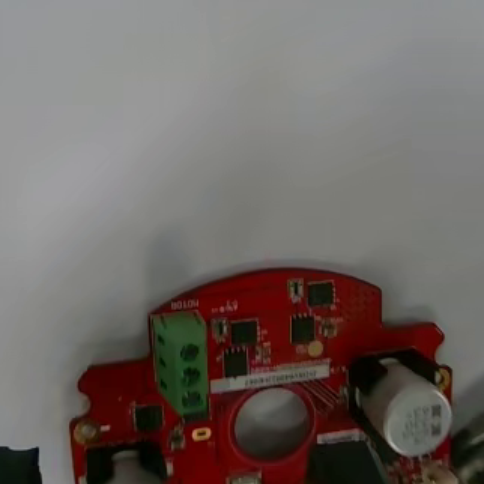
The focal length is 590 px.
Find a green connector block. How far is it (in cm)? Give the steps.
Location: (179, 346)
Endpoints: (178, 313), (182, 415)
Apparent span = sqrt((182 - 178)^2 + (415 - 313)^2) = 102 px
Real span: about 2.0 cm
Depth = focal length * real span / apparent span = 590 * 2.0 / 102 = 11.6 cm
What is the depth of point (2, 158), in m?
0.114
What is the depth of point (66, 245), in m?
0.122
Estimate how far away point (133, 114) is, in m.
0.116
